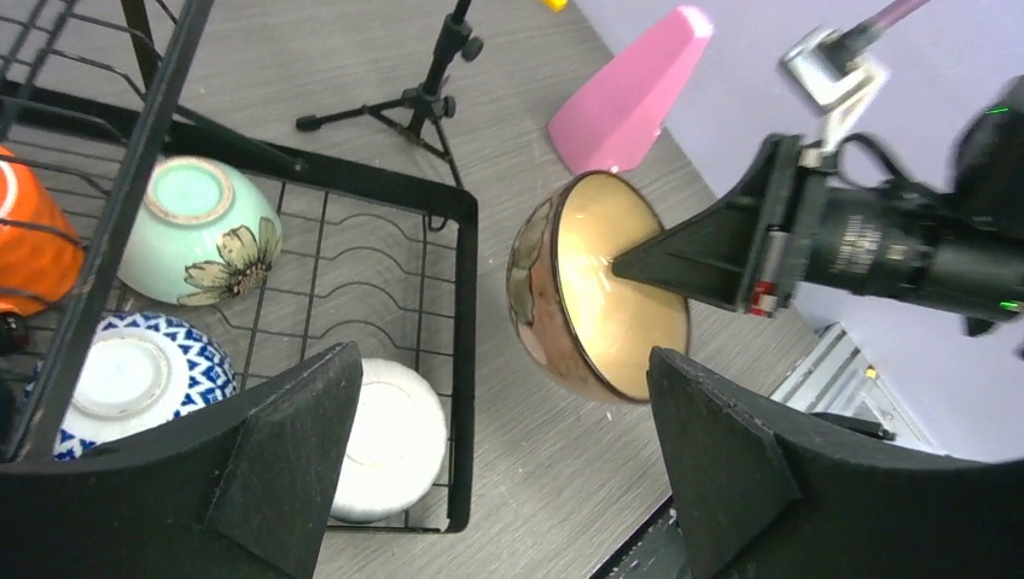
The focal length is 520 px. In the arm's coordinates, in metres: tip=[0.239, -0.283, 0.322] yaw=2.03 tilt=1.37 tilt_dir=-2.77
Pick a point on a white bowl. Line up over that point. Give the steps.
White bowl: pixel (396, 449)
Where the gripper would land: (368, 469)
Error right in the image: about 0.016 m
Error up in the image: about 0.013 m
Image right, in the arm's axes = (cos(yaw), sin(yaw)) = (cos(2.03), sin(2.03)) = (-0.443, 0.896)
Image up, in the arm's axes = (-sin(yaw), cos(yaw)) = (-0.896, -0.443)
Move = error right * image right + error up * image up = 0.016 * (-0.443, 0.896) + 0.013 * (-0.896, -0.443) = (-0.019, 0.009) m
Target = tip + move = (0.239, -0.283) + (-0.019, 0.009) = (0.220, -0.274) m
Distance to move = sqrt((-0.019)^2 + 0.009^2) = 0.021 m
Lined up already (within 0.02 m)? 0.021 >= 0.02, so no
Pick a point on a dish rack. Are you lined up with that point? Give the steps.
Dish rack: pixel (371, 282)
Where the gripper would land: (368, 469)
Error right in the image: about -0.005 m
Error up in the image: about 0.172 m
Image right, in the arm's axes = (cos(yaw), sin(yaw)) = (cos(2.03), sin(2.03)) = (-0.443, 0.896)
Image up, in the arm's axes = (-sin(yaw), cos(yaw)) = (-0.896, -0.443)
Move = error right * image right + error up * image up = -0.005 * (-0.443, 0.896) + 0.172 * (-0.896, -0.443) = (-0.152, -0.081) m
Target = tip + move = (0.239, -0.283) + (-0.152, -0.081) = (0.087, -0.364) m
Distance to move = sqrt((-0.152)^2 + (-0.081)^2) = 0.172 m
Lined up (within 0.02 m)? 0.172 >= 0.02, so no
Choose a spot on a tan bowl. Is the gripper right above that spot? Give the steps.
Tan bowl: pixel (592, 319)
Where the gripper would land: (368, 469)
Error right in the image: about 0.111 m
Error up in the image: about 0.082 m
Image right, in the arm's axes = (cos(yaw), sin(yaw)) = (cos(2.03), sin(2.03)) = (-0.443, 0.896)
Image up, in the arm's axes = (-sin(yaw), cos(yaw)) = (-0.896, -0.443)
Move = error right * image right + error up * image up = 0.111 * (-0.443, 0.896) + 0.082 * (-0.896, -0.443) = (-0.123, 0.063) m
Target = tip + move = (0.239, -0.283) + (-0.123, 0.063) = (0.116, -0.220) m
Distance to move = sqrt((-0.123)^2 + 0.063^2) = 0.138 m
Lined up (within 0.02 m)? 0.138 >= 0.02, so no
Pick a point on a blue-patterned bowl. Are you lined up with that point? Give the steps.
Blue-patterned bowl: pixel (158, 373)
Where the gripper would land: (368, 469)
Error right in the image: about -0.129 m
Error up in the image: about 0.047 m
Image right, in the arm's axes = (cos(yaw), sin(yaw)) = (cos(2.03), sin(2.03)) = (-0.443, 0.896)
Image up, in the arm's axes = (-sin(yaw), cos(yaw)) = (-0.896, -0.443)
Move = error right * image right + error up * image up = -0.129 * (-0.443, 0.896) + 0.047 * (-0.896, -0.443) = (0.015, -0.136) m
Target = tip + move = (0.239, -0.283) + (0.015, -0.136) = (0.254, -0.419) m
Distance to move = sqrt(0.015^2 + (-0.136)^2) = 0.137 m
Lined up (within 0.02 m)? 0.137 >= 0.02, so no
